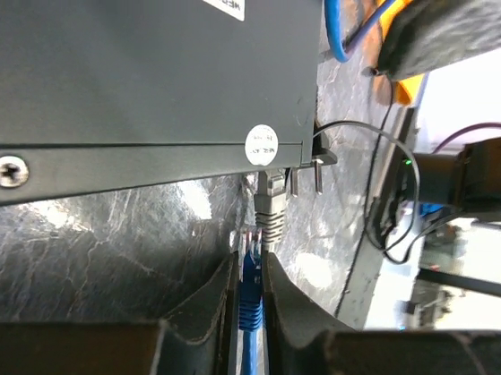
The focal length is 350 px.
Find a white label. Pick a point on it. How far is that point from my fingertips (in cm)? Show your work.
Where the fingertips would meet: pixel (250, 260), depth ≈ 14.9 cm
White label: pixel (262, 143), depth ≈ 11.1 cm
Ahead = object depth - fingertip depth = 11.1 - 14.9 = -3.8 cm
Right of the fingertips ≈ 0.4 cm
Down from the fingertips ≈ -4.2 cm
Distance = √(ahead² + right² + down²) = √((-3.8)² + 0.4² + (-4.2)²) = 5.7 cm
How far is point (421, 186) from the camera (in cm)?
41.2
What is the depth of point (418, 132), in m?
0.545
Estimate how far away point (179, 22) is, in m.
0.074
